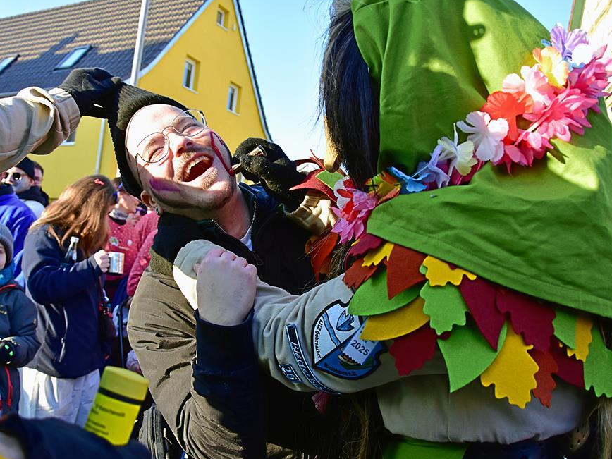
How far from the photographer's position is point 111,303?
198 inches

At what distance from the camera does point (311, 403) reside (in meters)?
1.66

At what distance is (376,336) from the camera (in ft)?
3.89

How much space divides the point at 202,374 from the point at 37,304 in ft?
9.12

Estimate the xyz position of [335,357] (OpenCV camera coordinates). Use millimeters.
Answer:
(59, 255, 1242)

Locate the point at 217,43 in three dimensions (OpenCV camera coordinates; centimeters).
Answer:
(-266, -559, 1860)

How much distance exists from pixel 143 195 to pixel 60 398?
207cm

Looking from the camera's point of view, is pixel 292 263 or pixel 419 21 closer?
pixel 419 21

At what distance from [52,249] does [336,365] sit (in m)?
3.02

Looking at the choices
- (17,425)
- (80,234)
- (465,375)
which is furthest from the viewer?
(80,234)

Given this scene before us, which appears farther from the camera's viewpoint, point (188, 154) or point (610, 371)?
point (188, 154)

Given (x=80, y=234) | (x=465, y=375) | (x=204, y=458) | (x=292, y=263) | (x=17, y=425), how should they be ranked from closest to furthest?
(x=17, y=425)
(x=465, y=375)
(x=204, y=458)
(x=292, y=263)
(x=80, y=234)

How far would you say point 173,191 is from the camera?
2019 mm

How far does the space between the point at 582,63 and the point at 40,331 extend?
134 inches

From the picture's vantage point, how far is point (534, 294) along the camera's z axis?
116 centimetres

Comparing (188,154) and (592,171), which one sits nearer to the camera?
(592,171)

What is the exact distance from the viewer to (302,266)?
200 centimetres

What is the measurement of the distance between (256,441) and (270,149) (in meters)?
1.08

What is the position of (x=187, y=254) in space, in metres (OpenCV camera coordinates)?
(-0.30, 0.06, 1.55)

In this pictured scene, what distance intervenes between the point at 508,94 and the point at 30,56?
778 inches

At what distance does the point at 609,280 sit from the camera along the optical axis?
121cm

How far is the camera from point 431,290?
1.17 meters

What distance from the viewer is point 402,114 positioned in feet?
4.32
